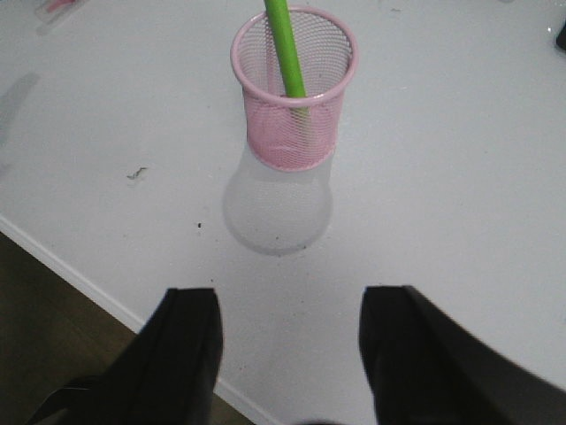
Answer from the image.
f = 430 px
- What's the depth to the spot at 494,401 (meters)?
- I'd estimate 0.069 m.
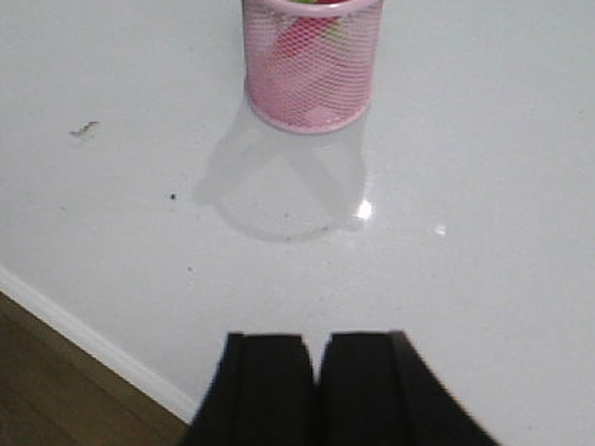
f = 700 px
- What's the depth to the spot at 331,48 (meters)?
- I'd estimate 0.372 m.
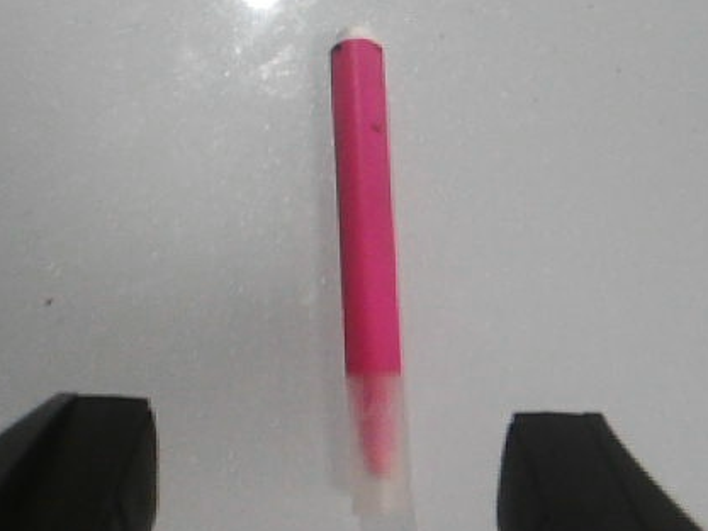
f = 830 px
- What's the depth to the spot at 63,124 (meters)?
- I'd estimate 0.250 m.
